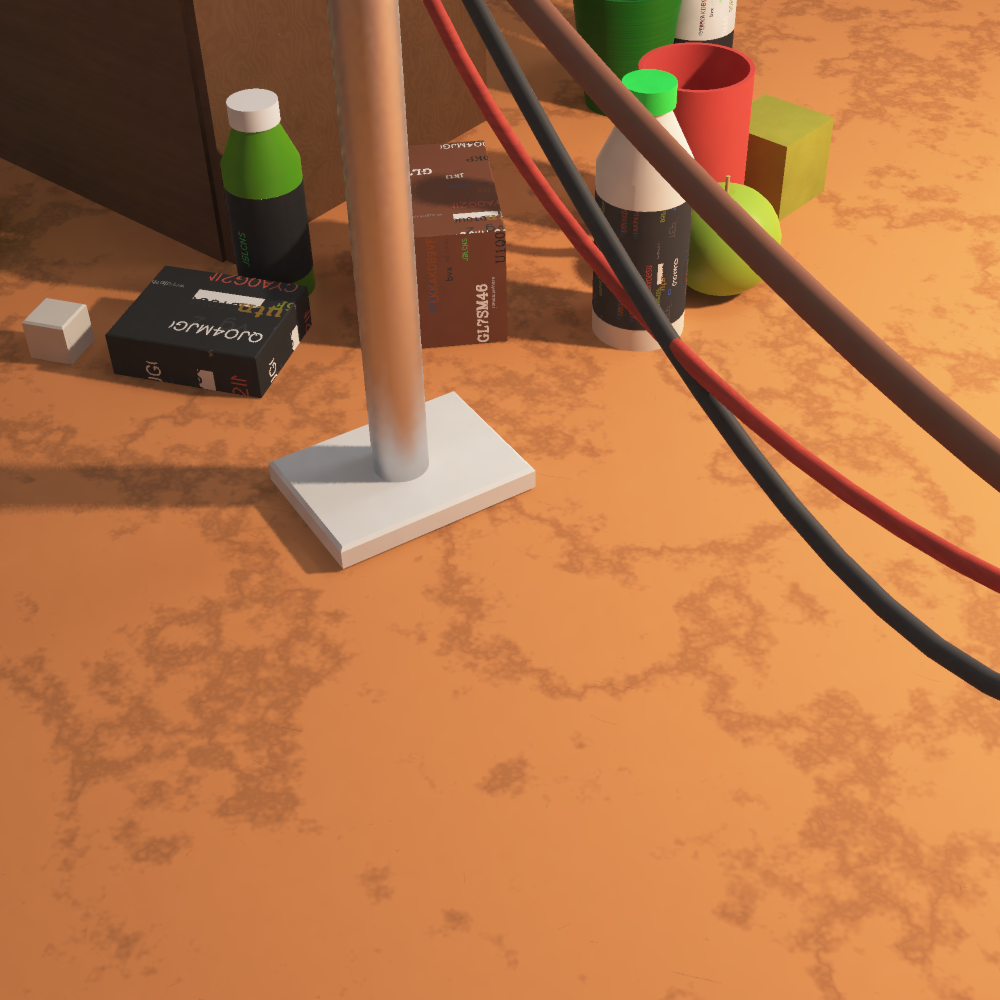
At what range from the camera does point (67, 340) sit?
2.814ft

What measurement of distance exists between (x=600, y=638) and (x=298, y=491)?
0.179 m

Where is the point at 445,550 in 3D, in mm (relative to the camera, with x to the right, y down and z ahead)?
(-28, 26, 740)

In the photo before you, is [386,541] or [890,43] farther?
[890,43]

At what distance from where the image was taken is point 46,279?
3.092ft

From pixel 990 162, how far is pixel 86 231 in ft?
2.078

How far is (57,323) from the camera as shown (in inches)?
33.63

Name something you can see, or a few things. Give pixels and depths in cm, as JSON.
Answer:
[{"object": "box", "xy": [458, 245], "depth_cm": 83.1}]

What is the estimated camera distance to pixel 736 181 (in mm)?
931

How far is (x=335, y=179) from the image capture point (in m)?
0.995

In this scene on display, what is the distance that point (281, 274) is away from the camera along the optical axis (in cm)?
89.8

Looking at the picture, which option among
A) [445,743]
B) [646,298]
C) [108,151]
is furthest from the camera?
[108,151]

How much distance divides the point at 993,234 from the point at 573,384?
12.78 inches

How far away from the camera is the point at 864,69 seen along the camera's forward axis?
1155 mm

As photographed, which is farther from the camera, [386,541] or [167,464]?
[167,464]

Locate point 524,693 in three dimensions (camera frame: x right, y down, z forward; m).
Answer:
(0.011, 0.088, 0.666)

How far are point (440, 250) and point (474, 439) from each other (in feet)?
0.399

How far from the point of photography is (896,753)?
0.636 meters
